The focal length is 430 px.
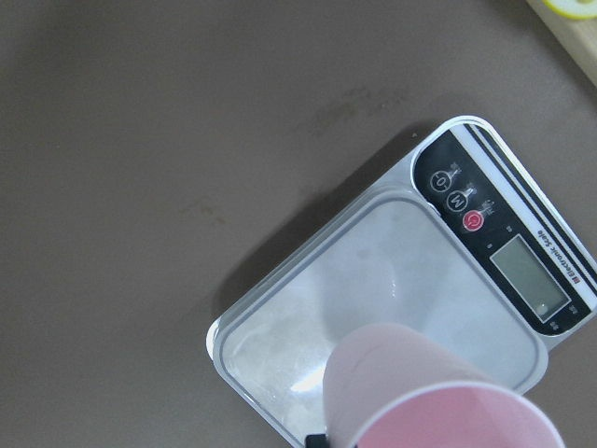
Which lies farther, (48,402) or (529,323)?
(48,402)

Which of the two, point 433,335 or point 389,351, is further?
point 433,335

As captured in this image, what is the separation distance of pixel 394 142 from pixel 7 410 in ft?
0.978

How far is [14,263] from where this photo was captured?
260 mm

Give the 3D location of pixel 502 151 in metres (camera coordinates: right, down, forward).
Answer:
(0.109, -0.040, 0.233)

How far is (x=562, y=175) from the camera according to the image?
25.7cm

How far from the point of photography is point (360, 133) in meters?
0.249

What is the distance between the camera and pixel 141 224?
0.257 metres

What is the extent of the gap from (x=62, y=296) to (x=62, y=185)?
69 mm

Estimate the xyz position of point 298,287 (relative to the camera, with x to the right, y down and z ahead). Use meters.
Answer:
(0.000, 0.032, 0.230)

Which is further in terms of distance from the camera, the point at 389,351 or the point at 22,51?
the point at 22,51

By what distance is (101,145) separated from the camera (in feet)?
0.810

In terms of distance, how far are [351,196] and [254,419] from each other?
16.0cm

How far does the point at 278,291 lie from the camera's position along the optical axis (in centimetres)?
23.0

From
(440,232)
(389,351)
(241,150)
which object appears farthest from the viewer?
(241,150)

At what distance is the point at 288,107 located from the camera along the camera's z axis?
0.804ft

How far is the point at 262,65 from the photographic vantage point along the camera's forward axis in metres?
0.240

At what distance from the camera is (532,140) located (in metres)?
0.252

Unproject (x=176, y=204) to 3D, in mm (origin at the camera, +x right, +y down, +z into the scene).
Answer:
(-72, -13, 255)

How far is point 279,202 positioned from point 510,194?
5.07 inches

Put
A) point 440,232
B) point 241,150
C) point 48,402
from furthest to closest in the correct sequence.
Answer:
1. point 48,402
2. point 241,150
3. point 440,232

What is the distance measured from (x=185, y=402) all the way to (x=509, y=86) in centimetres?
27.7

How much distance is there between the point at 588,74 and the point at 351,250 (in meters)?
0.167
